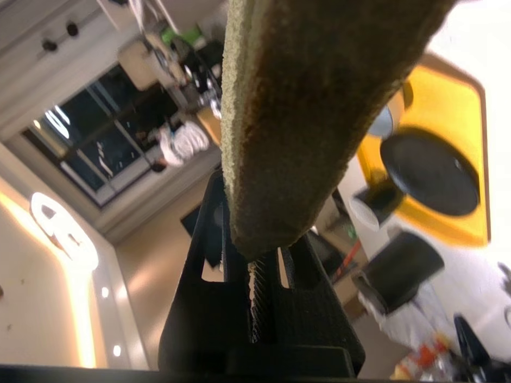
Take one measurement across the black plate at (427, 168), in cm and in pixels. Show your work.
Actual size ≈ 18.8 cm
Opposite edges: (382, 141), (478, 200)
Size in pixels = √((478 - 382)² + (200 - 141)²) = 113 px
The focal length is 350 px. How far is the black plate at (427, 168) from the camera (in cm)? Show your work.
Distance = focal length × actual size / size in pixels = 350 × 18.8 / 113 = 58.2 cm
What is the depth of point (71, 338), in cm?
327.4
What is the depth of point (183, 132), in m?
4.404
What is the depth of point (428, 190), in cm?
67.2
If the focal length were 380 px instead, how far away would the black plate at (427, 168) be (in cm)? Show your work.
Distance = focal length × actual size / size in pixels = 380 × 18.8 / 113 = 63.2 cm
